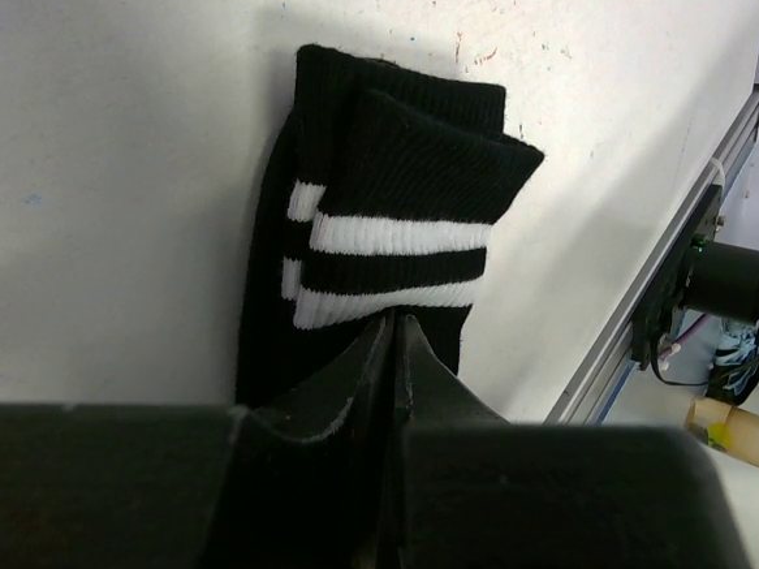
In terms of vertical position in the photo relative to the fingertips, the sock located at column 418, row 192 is further up.
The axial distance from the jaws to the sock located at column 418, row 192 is 1.3 centimeters.
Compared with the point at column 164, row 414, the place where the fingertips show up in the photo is higher.
